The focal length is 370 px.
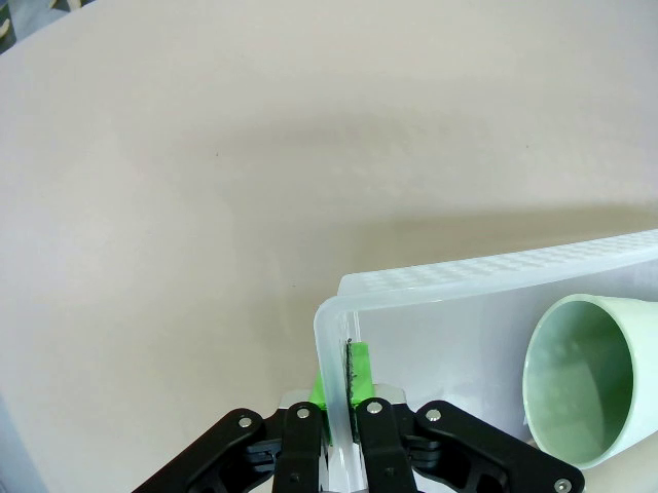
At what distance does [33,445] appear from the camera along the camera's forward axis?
282 millimetres

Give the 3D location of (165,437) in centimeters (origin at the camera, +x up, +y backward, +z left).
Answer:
(-14.6, -24.9, 12.9)

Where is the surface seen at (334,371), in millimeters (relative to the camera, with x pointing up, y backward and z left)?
(-37, -111, -2)

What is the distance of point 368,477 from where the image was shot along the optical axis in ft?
0.247

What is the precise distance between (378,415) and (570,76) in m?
0.216

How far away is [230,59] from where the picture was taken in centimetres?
19.4

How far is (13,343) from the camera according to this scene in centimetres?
25.5

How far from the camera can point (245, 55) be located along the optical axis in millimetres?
193

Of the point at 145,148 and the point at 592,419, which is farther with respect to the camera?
the point at 145,148

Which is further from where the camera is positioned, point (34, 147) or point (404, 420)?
point (34, 147)

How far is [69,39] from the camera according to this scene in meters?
0.200

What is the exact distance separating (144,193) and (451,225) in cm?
18.6

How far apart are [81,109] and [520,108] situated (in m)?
0.285

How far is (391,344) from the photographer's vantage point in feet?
0.644

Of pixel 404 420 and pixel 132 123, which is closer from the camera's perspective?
pixel 404 420

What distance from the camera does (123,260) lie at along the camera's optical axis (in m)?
0.223

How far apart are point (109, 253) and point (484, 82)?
0.259 m
